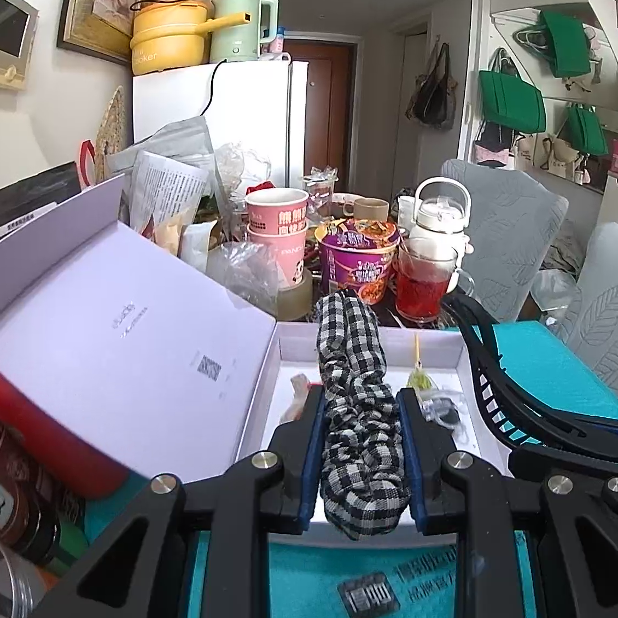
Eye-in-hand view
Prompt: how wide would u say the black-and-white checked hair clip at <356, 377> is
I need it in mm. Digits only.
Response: 24

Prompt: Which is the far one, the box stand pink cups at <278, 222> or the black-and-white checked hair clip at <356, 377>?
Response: box stand pink cups

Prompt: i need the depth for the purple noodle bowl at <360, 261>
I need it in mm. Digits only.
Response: 479

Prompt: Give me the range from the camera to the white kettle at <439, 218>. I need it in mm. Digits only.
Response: 499

